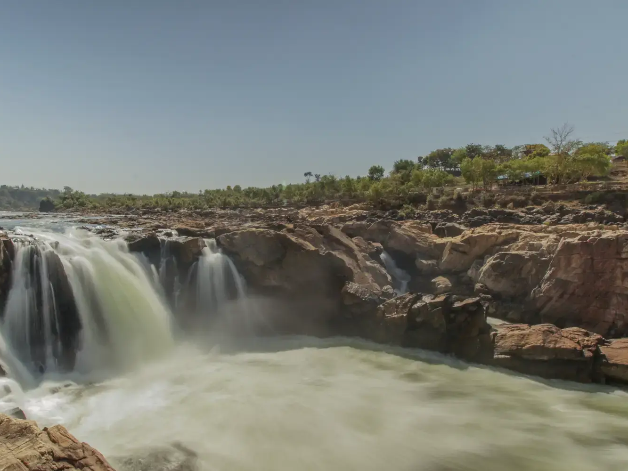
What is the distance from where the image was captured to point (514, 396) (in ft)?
38.8

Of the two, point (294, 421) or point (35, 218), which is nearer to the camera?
point (294, 421)

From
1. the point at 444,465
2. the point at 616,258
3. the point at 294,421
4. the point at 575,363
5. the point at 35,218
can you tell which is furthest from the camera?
the point at 35,218

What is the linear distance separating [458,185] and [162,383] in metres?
56.0

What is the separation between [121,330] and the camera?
14432 millimetres

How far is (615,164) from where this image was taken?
65235mm

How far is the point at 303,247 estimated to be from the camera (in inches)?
716

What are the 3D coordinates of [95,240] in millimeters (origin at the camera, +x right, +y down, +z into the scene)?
(-10033, 230, 17095)

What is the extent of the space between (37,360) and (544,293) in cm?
2006

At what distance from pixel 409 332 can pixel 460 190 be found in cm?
3789

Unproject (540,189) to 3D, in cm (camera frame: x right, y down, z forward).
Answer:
(2419, -490, 4112)

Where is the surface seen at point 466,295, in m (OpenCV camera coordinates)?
(8.18, 3.23, 20.54)

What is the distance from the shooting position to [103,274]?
49.9 ft

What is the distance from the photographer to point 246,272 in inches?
728

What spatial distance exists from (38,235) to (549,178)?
5215cm

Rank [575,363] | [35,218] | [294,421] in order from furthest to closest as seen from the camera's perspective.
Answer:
[35,218] → [575,363] → [294,421]

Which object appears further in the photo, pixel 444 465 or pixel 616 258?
pixel 616 258

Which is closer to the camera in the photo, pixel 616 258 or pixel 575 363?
pixel 575 363

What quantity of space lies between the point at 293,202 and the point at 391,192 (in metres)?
21.3

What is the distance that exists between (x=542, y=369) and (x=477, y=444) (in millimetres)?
5160

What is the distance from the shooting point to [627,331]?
15.2 m

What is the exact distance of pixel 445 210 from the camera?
38330mm

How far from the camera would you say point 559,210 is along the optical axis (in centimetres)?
3094
